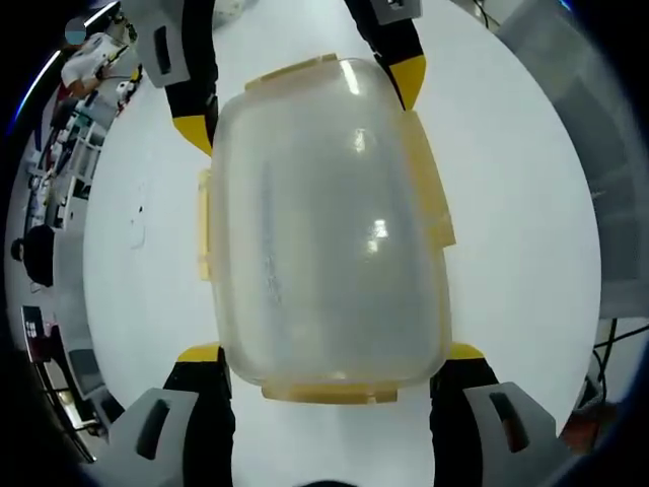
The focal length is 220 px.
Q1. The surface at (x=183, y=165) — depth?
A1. about 8.1 in

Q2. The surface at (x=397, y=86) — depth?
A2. about 3.6 in

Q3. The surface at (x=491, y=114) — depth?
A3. about 5.2 in

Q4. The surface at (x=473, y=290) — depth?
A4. about 5.0 in

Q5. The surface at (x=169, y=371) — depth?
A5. about 7.4 in

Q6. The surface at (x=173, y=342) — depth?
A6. about 7.3 in

